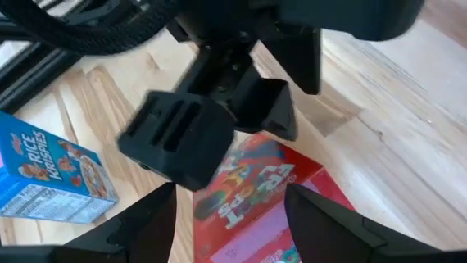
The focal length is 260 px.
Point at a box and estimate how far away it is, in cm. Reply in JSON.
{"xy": [30, 176], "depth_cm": 19.6}
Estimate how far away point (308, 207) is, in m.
0.09
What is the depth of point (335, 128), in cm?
23.5
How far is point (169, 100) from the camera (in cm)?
11.2
